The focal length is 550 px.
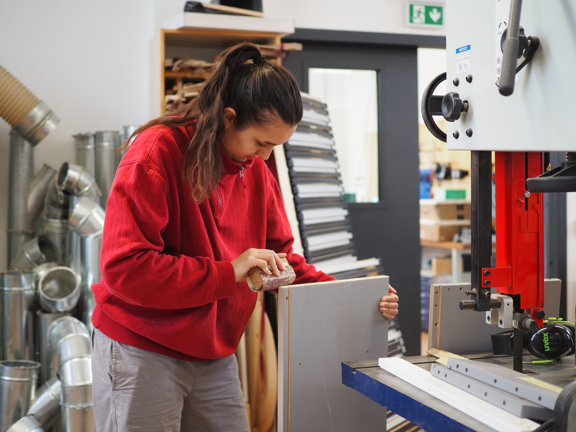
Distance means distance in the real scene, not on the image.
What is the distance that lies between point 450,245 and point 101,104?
3099 millimetres

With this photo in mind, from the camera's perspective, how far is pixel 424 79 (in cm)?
580

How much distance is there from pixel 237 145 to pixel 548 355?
2.84 ft

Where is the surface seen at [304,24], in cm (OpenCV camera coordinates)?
(10, -110, 316)

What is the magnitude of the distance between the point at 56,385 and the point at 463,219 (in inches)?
150

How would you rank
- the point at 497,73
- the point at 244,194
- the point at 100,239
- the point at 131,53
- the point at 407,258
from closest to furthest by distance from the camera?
the point at 497,73 → the point at 244,194 → the point at 100,239 → the point at 131,53 → the point at 407,258

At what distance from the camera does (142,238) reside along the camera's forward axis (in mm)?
1168

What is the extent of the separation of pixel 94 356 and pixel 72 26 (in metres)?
2.07

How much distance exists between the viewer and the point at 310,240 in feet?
8.53

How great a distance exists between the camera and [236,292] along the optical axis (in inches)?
56.4

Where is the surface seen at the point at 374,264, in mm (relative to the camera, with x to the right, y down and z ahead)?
(438, 246, 2766)

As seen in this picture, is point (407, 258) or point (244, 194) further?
point (407, 258)

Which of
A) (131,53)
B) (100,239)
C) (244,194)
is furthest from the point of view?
(131,53)

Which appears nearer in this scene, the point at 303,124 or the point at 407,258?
the point at 303,124

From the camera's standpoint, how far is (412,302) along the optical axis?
344 cm

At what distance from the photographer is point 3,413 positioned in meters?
2.20

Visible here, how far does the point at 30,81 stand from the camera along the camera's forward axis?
276 centimetres

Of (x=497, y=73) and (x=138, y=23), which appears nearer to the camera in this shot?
(x=497, y=73)

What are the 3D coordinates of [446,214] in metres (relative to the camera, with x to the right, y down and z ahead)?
(1.44, -0.01, 4.96)

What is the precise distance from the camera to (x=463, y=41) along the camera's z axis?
3.51ft

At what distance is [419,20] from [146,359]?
281 centimetres

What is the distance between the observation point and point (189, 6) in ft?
8.19

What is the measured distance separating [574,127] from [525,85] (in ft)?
0.42
